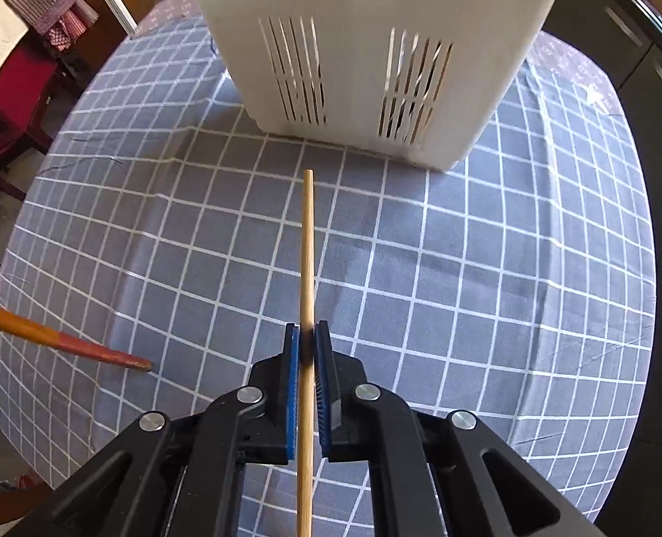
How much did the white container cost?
Can't tell from the photo.
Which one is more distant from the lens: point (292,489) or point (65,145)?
Point (65,145)
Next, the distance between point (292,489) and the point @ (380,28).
22.3 cm
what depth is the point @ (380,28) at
8.8 cm
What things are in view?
A white slotted container, two sticks, a checked tablecloth on a table, and gripper jaws.
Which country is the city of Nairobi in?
Kenya
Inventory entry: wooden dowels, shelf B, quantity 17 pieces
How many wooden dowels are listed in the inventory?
The inventory lists 17 pieces.
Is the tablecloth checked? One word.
Yes
